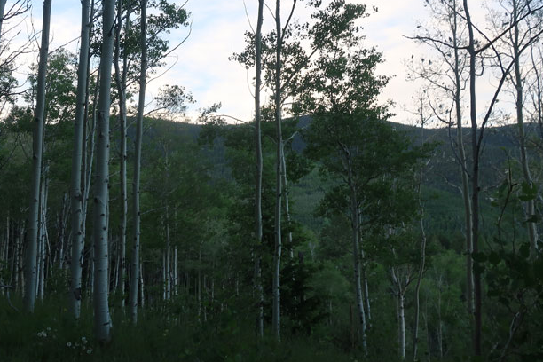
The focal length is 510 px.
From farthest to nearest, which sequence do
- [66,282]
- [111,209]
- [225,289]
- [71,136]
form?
[111,209] > [71,136] > [66,282] > [225,289]

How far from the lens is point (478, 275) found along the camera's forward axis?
283cm

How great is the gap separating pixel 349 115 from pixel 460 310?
116ft

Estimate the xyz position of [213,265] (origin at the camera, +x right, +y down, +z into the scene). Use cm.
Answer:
(-354, 505, 3089)

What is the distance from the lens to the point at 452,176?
2654 cm

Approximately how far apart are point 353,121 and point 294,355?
10412mm

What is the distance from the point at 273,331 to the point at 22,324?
6565 mm

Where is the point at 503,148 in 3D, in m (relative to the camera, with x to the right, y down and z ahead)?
(5.06, -0.75, 12.08)

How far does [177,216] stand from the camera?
2891 centimetres

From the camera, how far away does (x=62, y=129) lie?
69.2ft

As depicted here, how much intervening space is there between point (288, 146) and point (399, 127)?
4.08 meters

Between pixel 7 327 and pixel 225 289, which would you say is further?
pixel 225 289

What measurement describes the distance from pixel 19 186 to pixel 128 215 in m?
6.73

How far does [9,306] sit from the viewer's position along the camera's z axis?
764cm

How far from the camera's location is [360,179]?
1855 centimetres

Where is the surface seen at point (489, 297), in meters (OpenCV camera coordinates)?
(1.18, 0.63, 3.05)

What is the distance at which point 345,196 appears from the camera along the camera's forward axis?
19033 millimetres

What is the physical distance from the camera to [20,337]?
594 centimetres

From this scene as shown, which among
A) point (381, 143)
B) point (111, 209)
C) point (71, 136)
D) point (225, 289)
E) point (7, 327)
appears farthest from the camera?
point (111, 209)

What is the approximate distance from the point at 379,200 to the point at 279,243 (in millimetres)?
6988

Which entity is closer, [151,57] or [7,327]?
[7,327]

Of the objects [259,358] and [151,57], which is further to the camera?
[151,57]

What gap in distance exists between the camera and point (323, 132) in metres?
17.7
